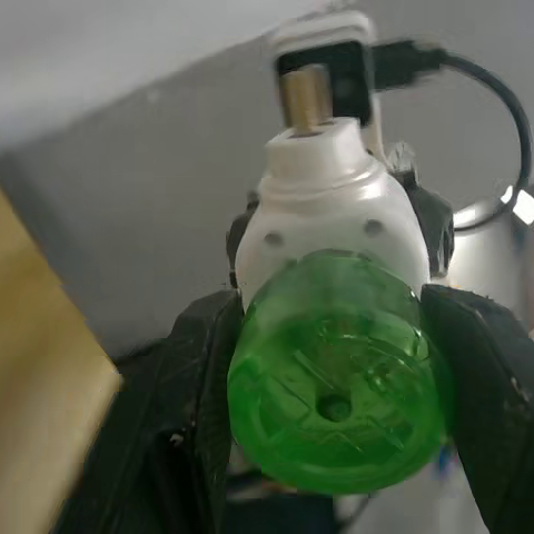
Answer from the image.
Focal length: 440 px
Teleop here, how wide is the green bottle at (x=339, y=411) so I can set the jaws? Give it in cm. Roughly is fine. Tell me briefly.
=> The green bottle at (x=339, y=411): about 4 cm.
What is the depth value of the green bottle at (x=339, y=411)? Give it in cm. Roughly is fine. Tell me briefly.
=> Roughly 8 cm.
